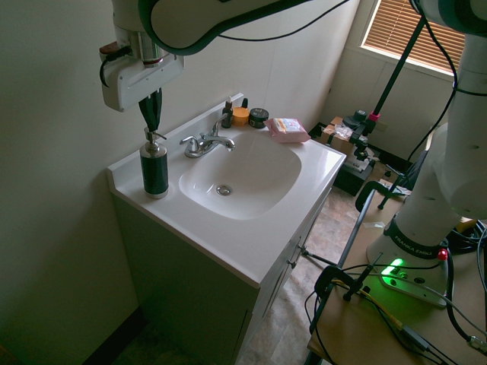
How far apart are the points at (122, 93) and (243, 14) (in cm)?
25.5
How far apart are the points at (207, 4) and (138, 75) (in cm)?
21.7
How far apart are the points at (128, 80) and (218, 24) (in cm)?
21.4
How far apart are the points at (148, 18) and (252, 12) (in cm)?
13.6
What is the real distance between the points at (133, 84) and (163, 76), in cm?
8.4
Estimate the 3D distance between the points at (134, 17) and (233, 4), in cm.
18.5
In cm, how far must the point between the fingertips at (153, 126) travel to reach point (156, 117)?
3.1
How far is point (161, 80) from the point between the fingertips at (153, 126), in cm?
11.5
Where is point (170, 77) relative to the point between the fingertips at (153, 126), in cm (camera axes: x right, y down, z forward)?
5.1, -9.2, -5.0
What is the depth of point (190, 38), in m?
0.41
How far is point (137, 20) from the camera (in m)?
0.48
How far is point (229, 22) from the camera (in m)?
0.40
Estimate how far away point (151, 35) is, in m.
0.41
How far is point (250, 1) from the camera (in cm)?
38.3
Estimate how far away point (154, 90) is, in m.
0.61
